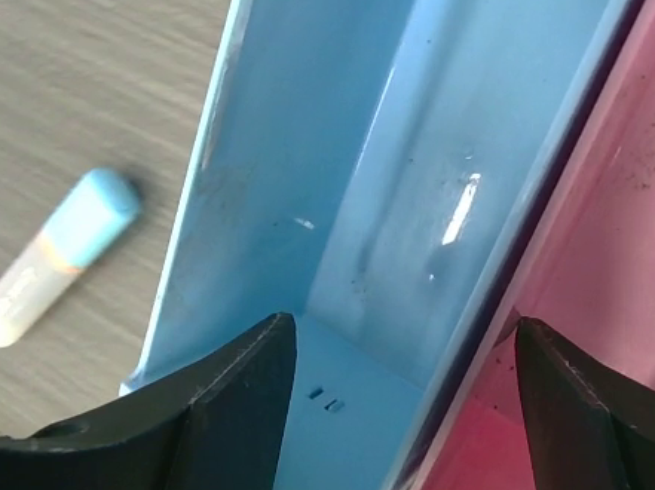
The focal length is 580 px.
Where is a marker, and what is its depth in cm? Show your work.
Pixel: (103, 204)
Edge pixels: (33, 240), (76, 279)
Span in the image = sqrt((76 - 33)^2 + (279 - 240)^2) = 58 px
Real span ≈ 2.3 cm
Distance = focal length * real span / span in the image = 580 * 2.3 / 58 = 23.0 cm
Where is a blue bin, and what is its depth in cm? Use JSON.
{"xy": [413, 52], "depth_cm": 17.6}
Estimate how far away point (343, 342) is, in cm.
20.2
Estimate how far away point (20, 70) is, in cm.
23.9
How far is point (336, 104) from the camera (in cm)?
16.9
